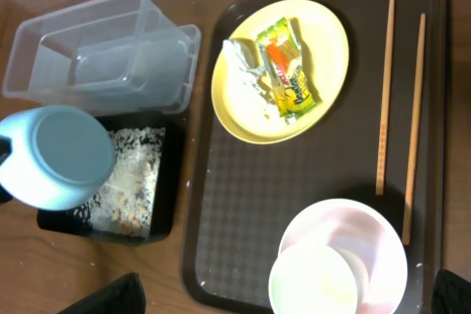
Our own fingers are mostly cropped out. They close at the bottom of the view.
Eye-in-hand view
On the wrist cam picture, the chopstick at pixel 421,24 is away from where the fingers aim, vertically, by 3 inches up.
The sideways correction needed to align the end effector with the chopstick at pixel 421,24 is 6 inches right.
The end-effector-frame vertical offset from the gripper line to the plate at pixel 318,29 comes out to 3 inches up.
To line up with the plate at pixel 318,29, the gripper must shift right.
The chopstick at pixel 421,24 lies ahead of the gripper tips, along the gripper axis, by 12 inches.
